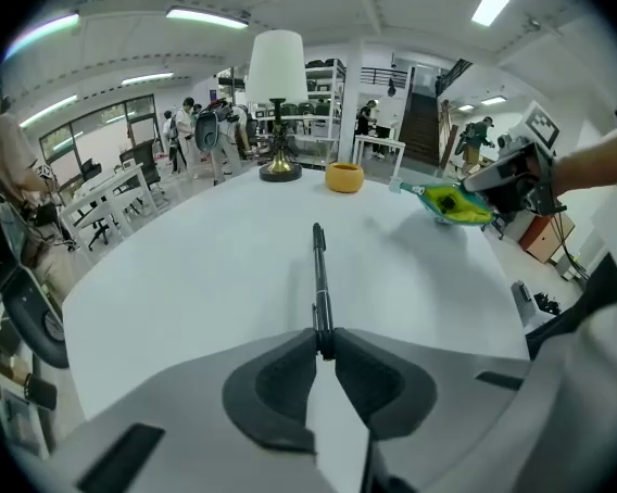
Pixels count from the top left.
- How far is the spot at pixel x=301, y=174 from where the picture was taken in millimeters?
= 471
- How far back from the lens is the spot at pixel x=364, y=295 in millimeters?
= 165
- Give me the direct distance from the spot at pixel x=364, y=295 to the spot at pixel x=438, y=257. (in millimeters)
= 150
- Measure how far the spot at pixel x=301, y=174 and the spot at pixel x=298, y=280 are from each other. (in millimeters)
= 386
